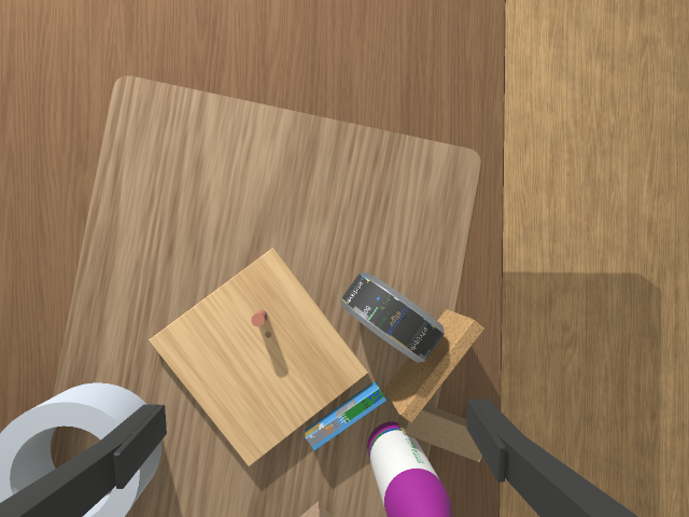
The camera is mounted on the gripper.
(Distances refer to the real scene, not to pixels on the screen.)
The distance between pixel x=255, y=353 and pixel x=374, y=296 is 13 cm.
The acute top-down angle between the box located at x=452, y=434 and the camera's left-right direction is 22 degrees.
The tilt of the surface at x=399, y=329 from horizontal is 0 degrees.
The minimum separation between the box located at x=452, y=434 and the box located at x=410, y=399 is 1 cm.
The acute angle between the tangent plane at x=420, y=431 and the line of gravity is 90 degrees.
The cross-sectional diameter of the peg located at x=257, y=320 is 1 cm.
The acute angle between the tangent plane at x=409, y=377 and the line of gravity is 0 degrees.
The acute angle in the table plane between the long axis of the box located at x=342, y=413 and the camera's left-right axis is 33 degrees.
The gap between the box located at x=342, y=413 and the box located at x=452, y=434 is 2 cm.
